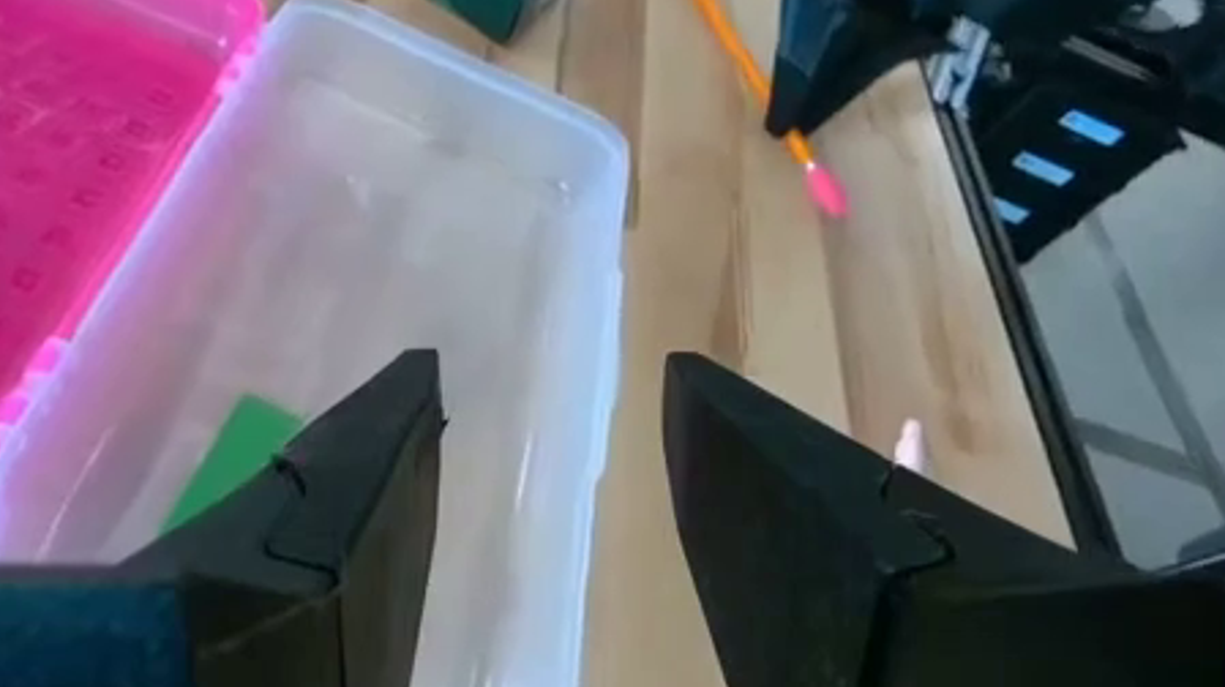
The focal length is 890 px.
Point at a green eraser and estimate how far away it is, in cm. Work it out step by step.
Pixel: (257, 429)
Edges: (164, 521), (278, 407)
Size in pixels = √((278 − 164)² + (521 − 407)²) = 161 px
Actual size ≈ 4.0 cm
Depth = focal length × actual size ÷ size in pixels = 890 × 4.0 ÷ 161 = 22.1 cm
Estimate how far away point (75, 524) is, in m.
0.209
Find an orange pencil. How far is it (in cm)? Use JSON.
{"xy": [822, 189], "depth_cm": 41.1}
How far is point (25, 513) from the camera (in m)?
0.192
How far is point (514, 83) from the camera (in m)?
0.320
